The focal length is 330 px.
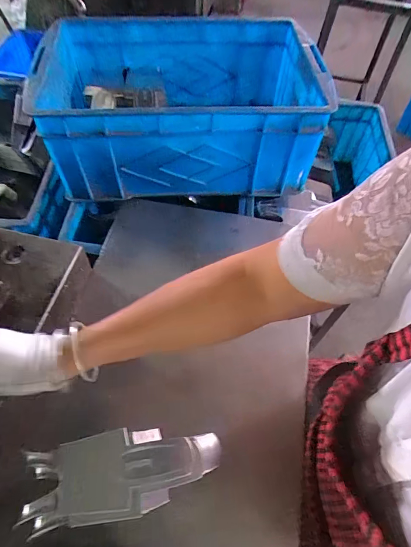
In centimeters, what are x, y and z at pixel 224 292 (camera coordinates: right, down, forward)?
(1.8, 1.8, 31.7)

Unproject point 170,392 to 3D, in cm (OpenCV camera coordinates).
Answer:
(-4.8, 16.3, 44.9)

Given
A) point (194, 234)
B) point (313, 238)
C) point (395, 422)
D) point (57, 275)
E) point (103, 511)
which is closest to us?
point (395, 422)

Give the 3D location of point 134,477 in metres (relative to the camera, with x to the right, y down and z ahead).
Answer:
(-0.074, 0.213, 0.341)

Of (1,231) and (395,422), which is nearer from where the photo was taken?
(395,422)

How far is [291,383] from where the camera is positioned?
456mm

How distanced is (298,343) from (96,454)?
287 millimetres

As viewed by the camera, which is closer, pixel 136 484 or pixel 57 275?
pixel 136 484

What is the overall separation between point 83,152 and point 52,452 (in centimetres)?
41.8

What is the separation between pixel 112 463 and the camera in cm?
34.4

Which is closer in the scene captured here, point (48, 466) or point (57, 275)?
point (48, 466)

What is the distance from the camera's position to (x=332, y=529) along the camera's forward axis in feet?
1.059

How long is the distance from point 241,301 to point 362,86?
1973 mm

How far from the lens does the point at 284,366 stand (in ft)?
1.515

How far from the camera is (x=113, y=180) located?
57.8 cm

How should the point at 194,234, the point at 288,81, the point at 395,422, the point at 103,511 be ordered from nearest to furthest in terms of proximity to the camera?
the point at 395,422
the point at 103,511
the point at 194,234
the point at 288,81

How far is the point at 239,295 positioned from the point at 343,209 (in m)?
0.119

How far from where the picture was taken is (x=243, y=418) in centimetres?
44.5

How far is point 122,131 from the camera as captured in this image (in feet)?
1.640

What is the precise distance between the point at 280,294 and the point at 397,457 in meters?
0.155

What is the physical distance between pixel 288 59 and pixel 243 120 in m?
0.287

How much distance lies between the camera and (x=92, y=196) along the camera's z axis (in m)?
0.600

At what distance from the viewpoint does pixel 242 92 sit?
2.442 feet
